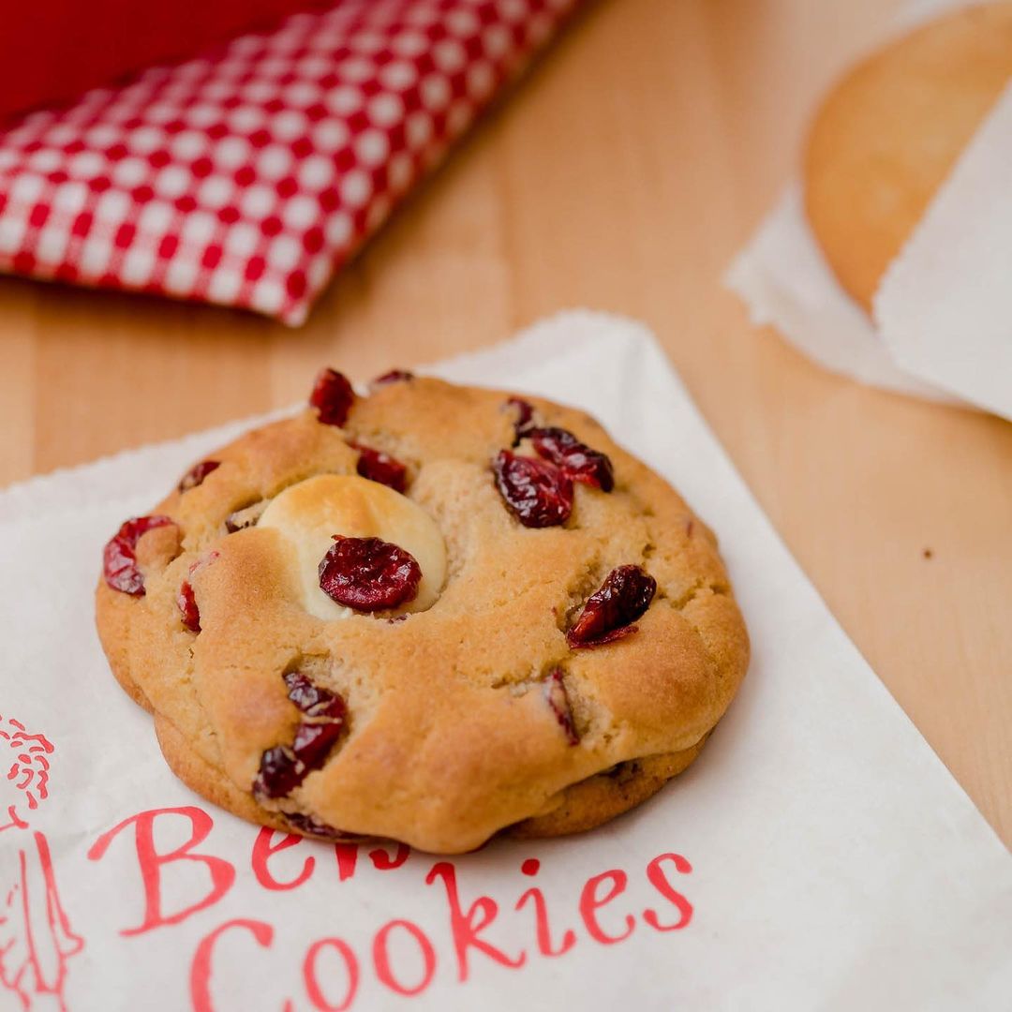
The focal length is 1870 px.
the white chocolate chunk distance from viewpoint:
25.8 centimetres
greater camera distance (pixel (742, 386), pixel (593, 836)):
pixel (742, 386)
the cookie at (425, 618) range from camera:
25.2 centimetres
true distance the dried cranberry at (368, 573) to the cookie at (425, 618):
1.0 centimetres
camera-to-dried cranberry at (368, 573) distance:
25.3 centimetres
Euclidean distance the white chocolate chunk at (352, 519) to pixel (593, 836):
5.4 centimetres
